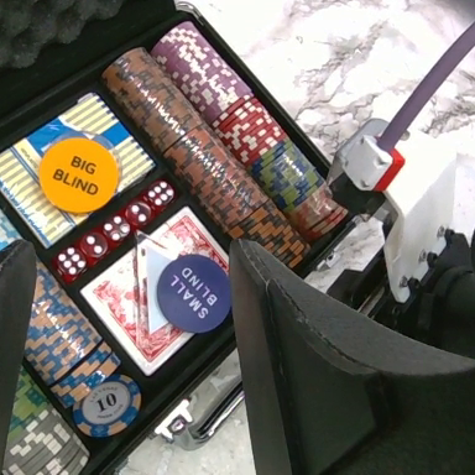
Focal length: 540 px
Question: If you measured straight from the orange button near 77,165 to the red-backed card deck near 118,292 with a ruler, what would you get?
(A) 4.5 centimetres (B) 8.2 centimetres
Answer: B

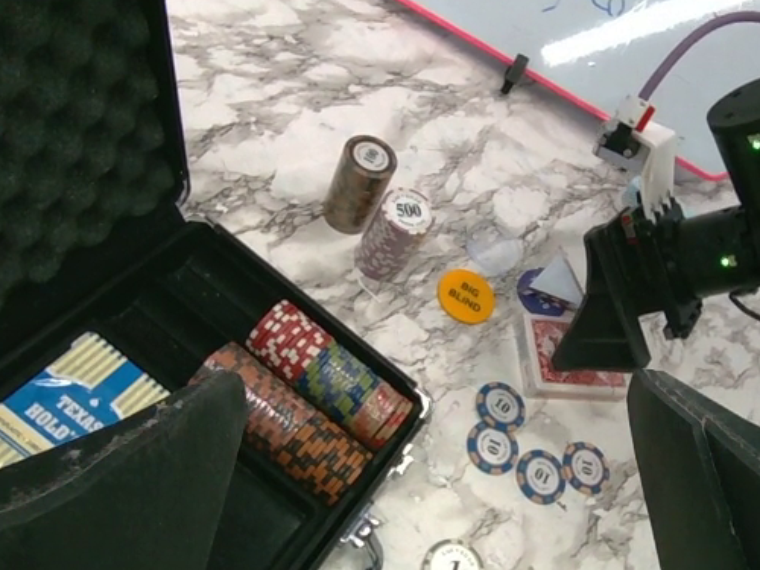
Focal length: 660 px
Question: If you measured straight from the orange BIG BLIND button near 467,300 to the red-backed card deck near 534,353 with a ruler, what would you get?
(A) 6.9 centimetres (B) 4.0 centimetres
Answer: A

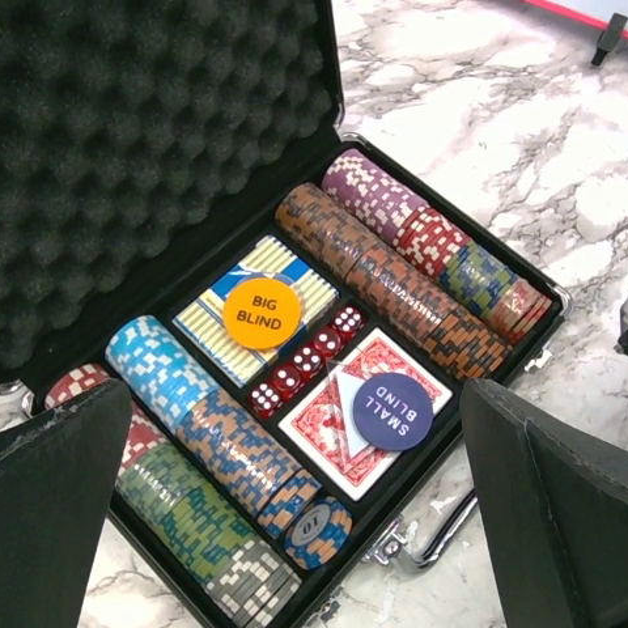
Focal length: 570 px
Question: If you measured straight from the orange button near 261,304 to the red-backed card deck near 314,428 with a ruler, what would you get?
(A) 12.6 centimetres (B) 18.8 centimetres (C) 28.1 centimetres (D) 8.5 centimetres
Answer: D

